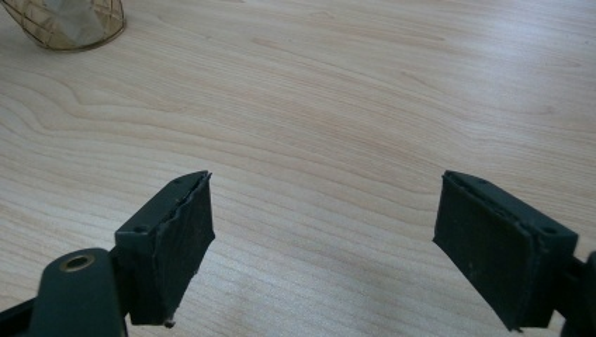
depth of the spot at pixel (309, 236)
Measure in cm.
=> about 14.3 cm
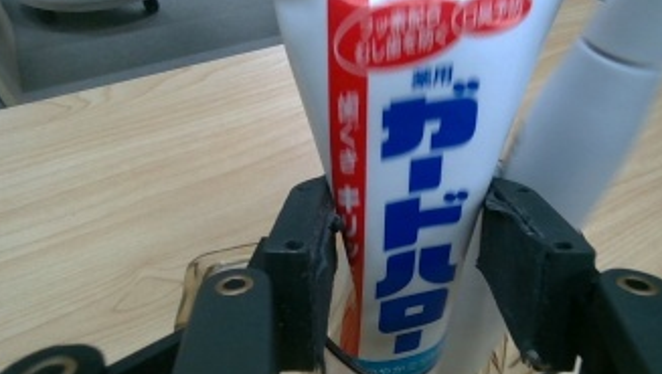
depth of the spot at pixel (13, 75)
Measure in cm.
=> about 126.0 cm
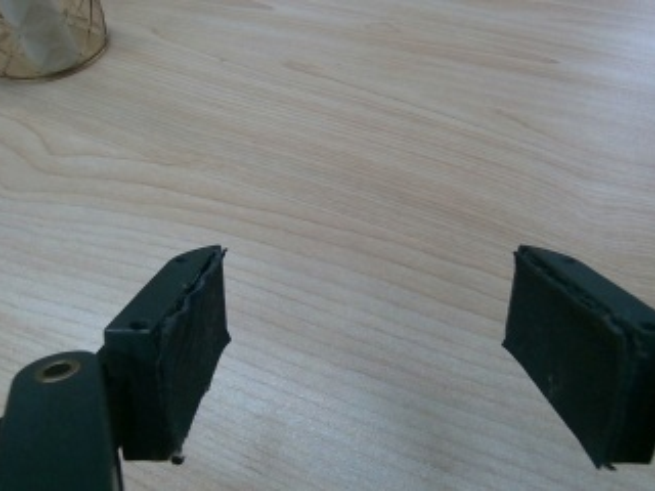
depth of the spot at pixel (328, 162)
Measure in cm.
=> about 20.2 cm
